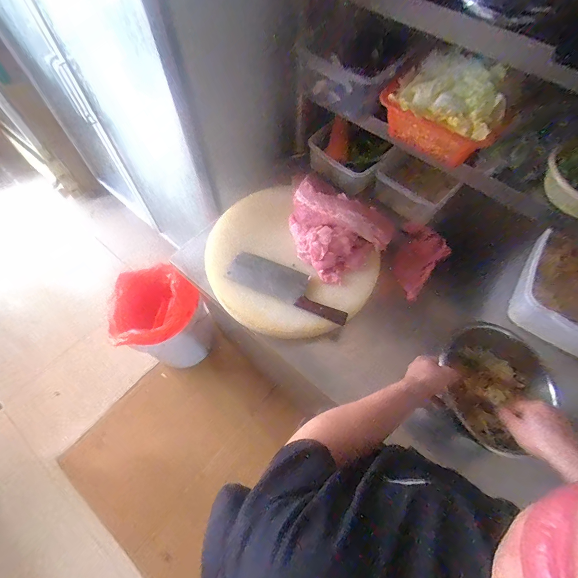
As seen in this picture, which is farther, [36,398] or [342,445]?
[36,398]

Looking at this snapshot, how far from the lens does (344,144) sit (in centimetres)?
84.8

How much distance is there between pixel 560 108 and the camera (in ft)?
1.82

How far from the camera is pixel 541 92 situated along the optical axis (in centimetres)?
54.3

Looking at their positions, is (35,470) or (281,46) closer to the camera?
(281,46)

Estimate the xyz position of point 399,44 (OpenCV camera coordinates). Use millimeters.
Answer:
(189, -419, 560)

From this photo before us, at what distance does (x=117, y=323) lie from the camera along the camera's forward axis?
1.17 m

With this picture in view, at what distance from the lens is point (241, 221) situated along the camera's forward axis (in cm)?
86.7

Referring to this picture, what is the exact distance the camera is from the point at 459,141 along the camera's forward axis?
600 mm

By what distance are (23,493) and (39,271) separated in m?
1.12

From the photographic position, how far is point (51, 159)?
1607 mm

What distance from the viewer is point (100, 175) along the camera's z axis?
1650mm

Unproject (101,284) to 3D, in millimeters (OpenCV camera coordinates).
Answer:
(-996, -22, 1736)

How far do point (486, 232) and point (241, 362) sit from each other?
107.1cm

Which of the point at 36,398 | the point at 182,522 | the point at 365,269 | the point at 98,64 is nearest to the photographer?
the point at 365,269

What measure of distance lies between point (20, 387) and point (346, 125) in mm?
1688

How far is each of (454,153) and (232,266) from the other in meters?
0.52

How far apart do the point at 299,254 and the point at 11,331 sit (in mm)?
1556

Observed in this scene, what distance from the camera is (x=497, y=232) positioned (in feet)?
2.41

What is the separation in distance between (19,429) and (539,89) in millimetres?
1949

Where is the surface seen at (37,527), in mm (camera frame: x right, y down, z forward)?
(-952, 904, 1240)

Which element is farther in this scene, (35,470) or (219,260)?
(35,470)

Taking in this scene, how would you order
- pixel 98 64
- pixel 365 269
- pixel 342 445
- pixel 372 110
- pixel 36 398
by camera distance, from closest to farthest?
pixel 342 445 < pixel 372 110 < pixel 365 269 < pixel 98 64 < pixel 36 398
